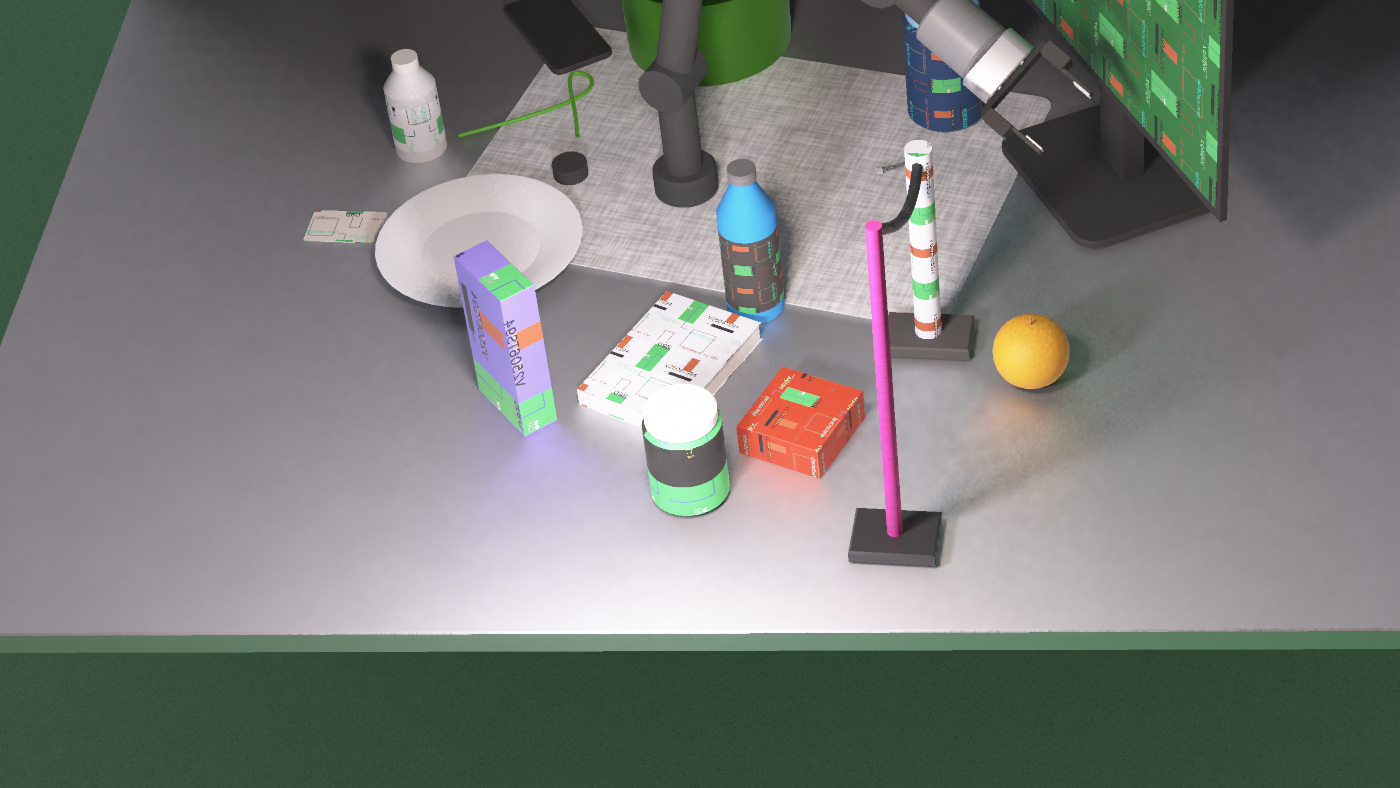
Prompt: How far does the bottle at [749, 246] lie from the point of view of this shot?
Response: 10.2 feet

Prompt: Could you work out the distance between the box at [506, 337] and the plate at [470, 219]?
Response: 1.3 feet

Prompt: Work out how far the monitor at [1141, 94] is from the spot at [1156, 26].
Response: 0.4 feet

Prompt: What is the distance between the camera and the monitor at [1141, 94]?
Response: 10.3 feet

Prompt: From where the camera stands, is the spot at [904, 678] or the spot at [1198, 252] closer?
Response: the spot at [1198, 252]

